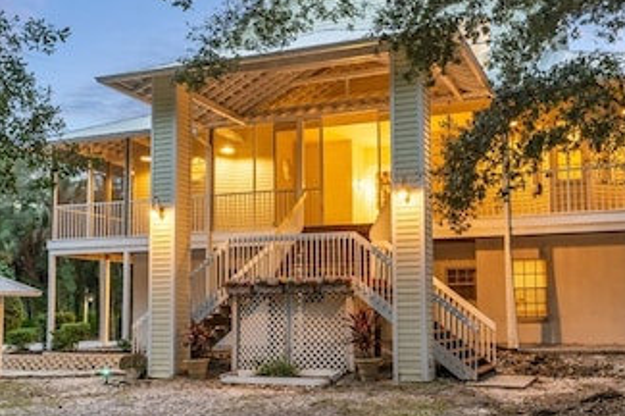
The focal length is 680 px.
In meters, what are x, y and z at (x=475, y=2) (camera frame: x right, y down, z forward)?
(2.07, -2.56, 8.63)

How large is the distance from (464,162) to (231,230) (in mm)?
7138

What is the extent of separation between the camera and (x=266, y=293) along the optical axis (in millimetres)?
12190

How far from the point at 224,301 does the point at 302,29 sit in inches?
240

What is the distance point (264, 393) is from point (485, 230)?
268 inches

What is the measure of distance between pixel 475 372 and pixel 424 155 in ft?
12.0

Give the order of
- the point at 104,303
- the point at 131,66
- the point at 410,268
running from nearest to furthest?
1. the point at 410,268
2. the point at 131,66
3. the point at 104,303

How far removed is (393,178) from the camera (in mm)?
11223

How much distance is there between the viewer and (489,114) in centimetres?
924

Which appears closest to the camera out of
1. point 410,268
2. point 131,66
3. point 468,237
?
point 410,268

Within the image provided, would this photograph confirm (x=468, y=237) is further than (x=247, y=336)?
Yes

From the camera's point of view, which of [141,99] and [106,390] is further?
[141,99]

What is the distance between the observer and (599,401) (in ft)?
27.4

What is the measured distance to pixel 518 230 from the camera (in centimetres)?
1432

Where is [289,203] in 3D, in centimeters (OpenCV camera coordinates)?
(-50, -8, 1516)

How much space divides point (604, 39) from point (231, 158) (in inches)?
370

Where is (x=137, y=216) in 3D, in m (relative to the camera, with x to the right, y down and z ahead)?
(-4.41, 0.25, 17.30)

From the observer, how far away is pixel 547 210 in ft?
46.6

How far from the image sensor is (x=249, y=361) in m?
12.3

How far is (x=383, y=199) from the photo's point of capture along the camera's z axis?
14556 mm

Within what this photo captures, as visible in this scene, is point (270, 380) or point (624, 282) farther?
point (624, 282)

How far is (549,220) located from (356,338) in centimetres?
521

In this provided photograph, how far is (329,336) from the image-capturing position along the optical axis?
39.1 ft
